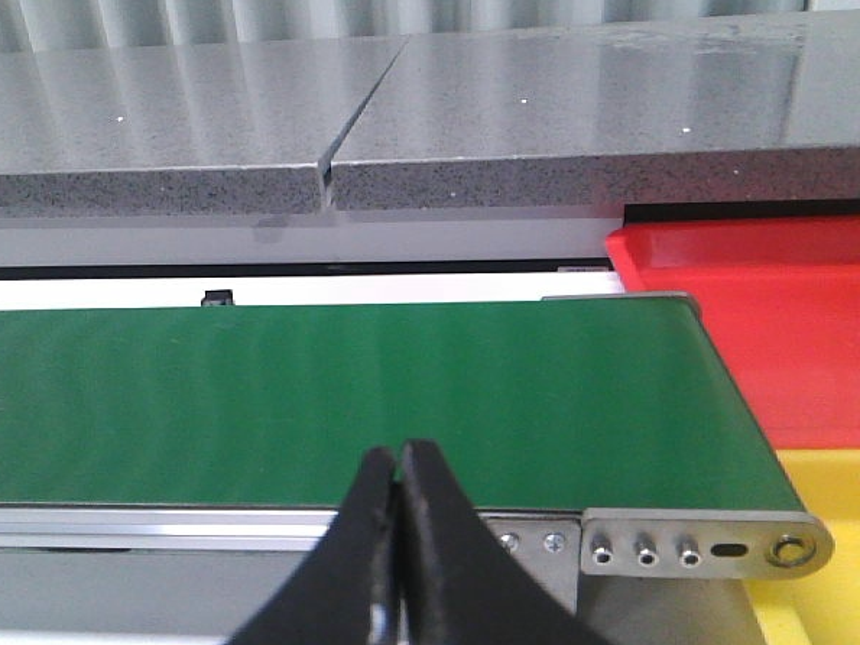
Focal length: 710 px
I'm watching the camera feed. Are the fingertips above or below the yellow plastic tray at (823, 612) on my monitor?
above
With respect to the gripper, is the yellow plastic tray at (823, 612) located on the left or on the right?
right
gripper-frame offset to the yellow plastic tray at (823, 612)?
16.7 cm to the right, 14.3 cm down, 12.8 cm forward
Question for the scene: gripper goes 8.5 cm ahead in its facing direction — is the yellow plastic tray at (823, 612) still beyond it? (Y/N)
Y
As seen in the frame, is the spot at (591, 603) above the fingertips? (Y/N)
N
